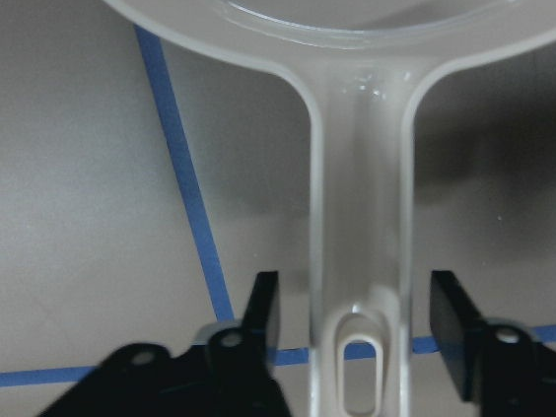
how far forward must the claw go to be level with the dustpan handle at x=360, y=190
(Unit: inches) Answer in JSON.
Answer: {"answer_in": 0.5}
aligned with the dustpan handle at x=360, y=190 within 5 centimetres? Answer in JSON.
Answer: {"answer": true}
